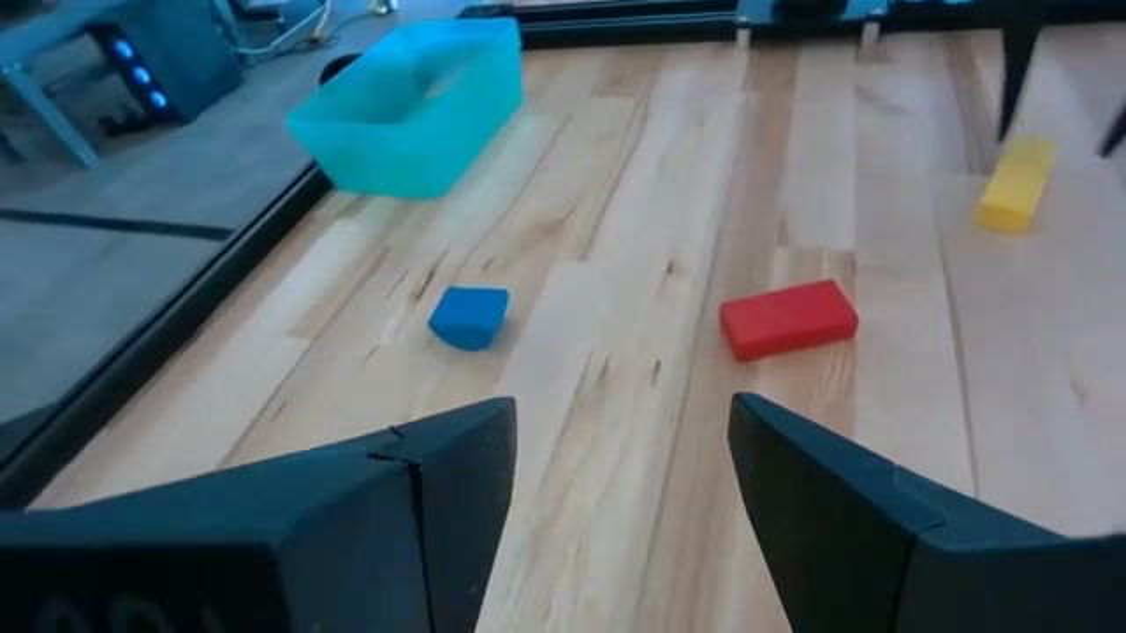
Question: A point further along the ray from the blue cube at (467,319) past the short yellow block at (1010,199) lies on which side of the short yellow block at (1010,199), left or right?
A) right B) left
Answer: A

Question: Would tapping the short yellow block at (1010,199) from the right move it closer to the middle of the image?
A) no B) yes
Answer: B

